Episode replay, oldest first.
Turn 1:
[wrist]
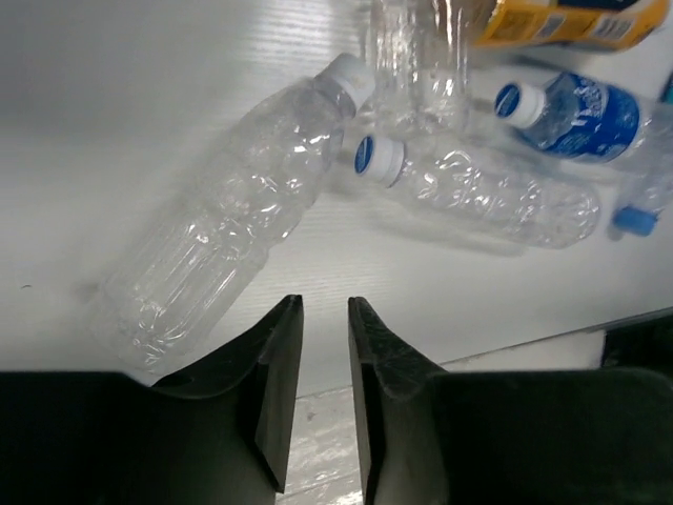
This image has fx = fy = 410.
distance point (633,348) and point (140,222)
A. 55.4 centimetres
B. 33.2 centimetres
A
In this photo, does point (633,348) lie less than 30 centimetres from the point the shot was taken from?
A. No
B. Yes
A
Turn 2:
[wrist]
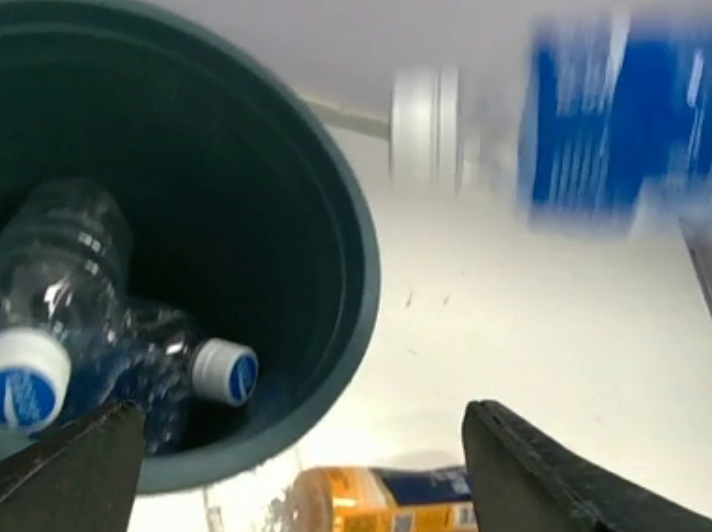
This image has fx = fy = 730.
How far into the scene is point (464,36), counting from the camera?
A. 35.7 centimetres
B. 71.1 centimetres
B
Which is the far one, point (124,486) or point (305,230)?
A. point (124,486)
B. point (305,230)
B
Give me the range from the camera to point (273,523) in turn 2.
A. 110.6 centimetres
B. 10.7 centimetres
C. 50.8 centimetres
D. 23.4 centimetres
C
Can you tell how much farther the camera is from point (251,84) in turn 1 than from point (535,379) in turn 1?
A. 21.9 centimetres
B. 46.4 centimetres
A
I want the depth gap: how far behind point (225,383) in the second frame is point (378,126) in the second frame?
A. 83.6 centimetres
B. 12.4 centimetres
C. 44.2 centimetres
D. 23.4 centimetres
C
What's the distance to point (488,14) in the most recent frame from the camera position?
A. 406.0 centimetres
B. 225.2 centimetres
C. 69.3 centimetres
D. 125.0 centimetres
C
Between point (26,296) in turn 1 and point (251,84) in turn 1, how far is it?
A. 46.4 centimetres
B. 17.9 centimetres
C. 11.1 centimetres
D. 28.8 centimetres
B
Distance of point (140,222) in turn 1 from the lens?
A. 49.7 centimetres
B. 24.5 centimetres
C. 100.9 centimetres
B
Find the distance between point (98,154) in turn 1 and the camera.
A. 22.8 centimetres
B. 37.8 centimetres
A
